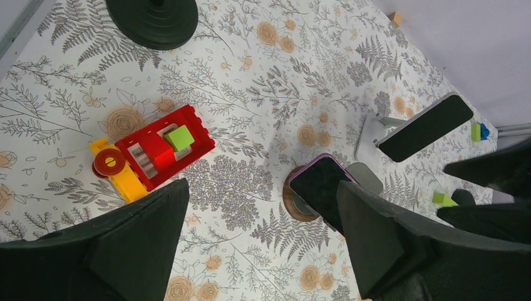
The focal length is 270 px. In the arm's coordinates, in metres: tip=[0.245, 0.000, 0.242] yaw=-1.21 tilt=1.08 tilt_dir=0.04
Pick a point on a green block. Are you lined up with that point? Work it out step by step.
Green block: at (180, 138)
Going straight down, the gripper lands at: (173, 186)
Error right in the image: about -0.002 m
Error up in the image: about 0.059 m
Image right, in the arm's axes = (cos(yaw), sin(yaw)) = (cos(-1.21), sin(-1.21)) = (0.353, -0.936)
Image up, in the arm's axes = (-sin(yaw), cos(yaw)) = (0.936, 0.353)
Move = error right * image right + error up * image up = -0.002 * (0.353, -0.936) + 0.059 * (0.936, 0.353) = (0.055, 0.023) m
Target = tip + move = (0.245, 0.000) + (0.055, 0.023) = (0.300, 0.023) m
Distance to move = sqrt(0.055^2 + 0.023^2) = 0.060 m
Lined up (within 0.02 m)? 0.060 >= 0.02, so no
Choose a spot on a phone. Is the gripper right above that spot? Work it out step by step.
Phone: at (314, 183)
Going straight down, the gripper lands at: (173, 186)
Error right in the image: about 0.165 m
Error up in the image: about 0.005 m
Image right, in the arm's axes = (cos(yaw), sin(yaw)) = (cos(-1.21), sin(-1.21)) = (0.353, -0.936)
Image up, in the arm's axes = (-sin(yaw), cos(yaw)) = (0.936, 0.353)
Move = error right * image right + error up * image up = 0.165 * (0.353, -0.936) + 0.005 * (0.936, 0.353) = (0.063, -0.153) m
Target = tip + move = (0.245, 0.000) + (0.063, -0.153) = (0.308, -0.153) m
Distance to move = sqrt(0.063^2 + (-0.153)^2) = 0.165 m
Lined up (within 0.02 m)? 0.165 >= 0.02, so no
